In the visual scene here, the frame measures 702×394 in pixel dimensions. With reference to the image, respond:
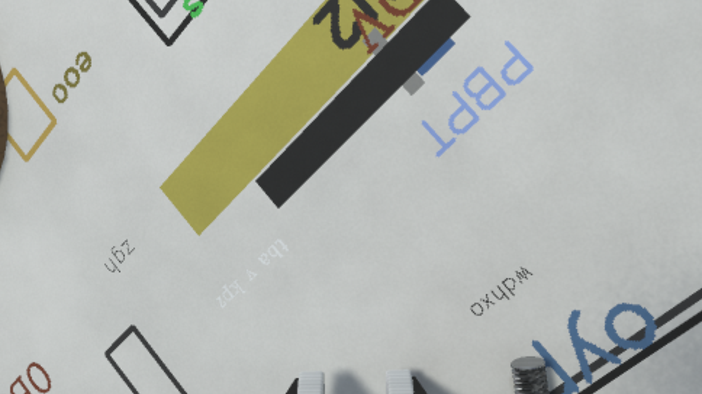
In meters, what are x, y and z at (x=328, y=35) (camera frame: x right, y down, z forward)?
(-0.006, -0.041, 0.166)

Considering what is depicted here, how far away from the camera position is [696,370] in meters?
0.146

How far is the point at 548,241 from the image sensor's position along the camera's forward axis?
0.505ft

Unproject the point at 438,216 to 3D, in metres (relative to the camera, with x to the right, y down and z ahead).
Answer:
(0.022, 0.005, 0.162)

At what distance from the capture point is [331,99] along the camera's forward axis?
168 millimetres

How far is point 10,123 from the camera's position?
0.207 metres

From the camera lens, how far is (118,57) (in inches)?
7.45

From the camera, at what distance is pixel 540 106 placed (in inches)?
5.94

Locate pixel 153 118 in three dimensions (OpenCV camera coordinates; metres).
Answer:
(-0.057, -0.023, 0.188)

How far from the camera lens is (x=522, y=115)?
0.152 metres

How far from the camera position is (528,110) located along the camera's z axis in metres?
0.152

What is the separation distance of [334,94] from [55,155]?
9.5 cm

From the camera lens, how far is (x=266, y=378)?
0.185 meters

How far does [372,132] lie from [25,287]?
0.131 meters
